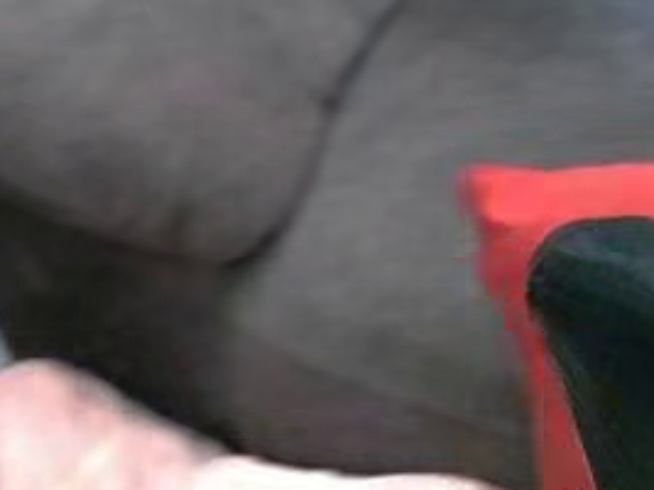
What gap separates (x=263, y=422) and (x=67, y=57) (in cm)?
26.3

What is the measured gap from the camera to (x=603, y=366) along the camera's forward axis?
0.307 ft

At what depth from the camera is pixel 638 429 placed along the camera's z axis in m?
0.088

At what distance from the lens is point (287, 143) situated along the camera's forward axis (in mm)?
599

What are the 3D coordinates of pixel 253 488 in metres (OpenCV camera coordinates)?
(-0.046, 0.148, 0.610)

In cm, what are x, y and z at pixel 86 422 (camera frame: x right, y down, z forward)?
(-16.0, 11.8, 64.6)

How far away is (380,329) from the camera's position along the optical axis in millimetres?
584

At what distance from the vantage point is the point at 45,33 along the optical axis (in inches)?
21.27

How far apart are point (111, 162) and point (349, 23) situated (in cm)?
23.9

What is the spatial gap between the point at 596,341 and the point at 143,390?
0.615 metres

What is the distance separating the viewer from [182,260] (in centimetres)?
58.6

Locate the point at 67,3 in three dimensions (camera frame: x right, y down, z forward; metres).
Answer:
(-0.150, -0.141, 0.555)

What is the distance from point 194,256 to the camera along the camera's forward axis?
1.856ft

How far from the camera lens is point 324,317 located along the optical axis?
592 millimetres

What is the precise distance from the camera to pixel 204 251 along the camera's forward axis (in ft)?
1.837

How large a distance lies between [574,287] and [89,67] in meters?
0.474

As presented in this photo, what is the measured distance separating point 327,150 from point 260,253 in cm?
8.7
